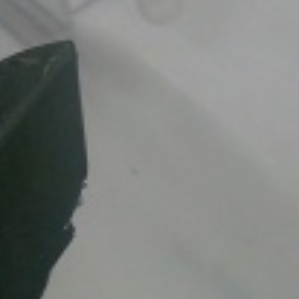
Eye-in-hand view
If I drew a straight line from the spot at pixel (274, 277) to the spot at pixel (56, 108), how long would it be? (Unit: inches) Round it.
about 5 inches
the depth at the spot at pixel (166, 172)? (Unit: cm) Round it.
about 22 centimetres
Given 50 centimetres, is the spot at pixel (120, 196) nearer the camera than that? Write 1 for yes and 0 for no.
1
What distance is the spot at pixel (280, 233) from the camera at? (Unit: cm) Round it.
about 20 centimetres
